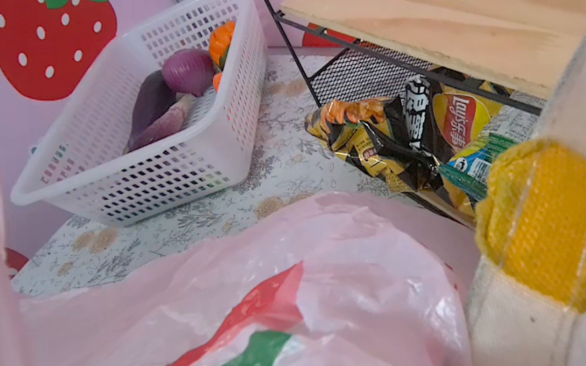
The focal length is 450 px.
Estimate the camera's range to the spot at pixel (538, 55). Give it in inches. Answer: Around 7.7 in.
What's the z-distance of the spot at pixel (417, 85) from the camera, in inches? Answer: It's 13.9 in away.
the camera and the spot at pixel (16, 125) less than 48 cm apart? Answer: no
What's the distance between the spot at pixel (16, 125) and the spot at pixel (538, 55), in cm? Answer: ~70.7 cm
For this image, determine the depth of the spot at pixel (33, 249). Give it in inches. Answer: 29.4 in or so.
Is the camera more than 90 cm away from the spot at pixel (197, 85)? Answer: no
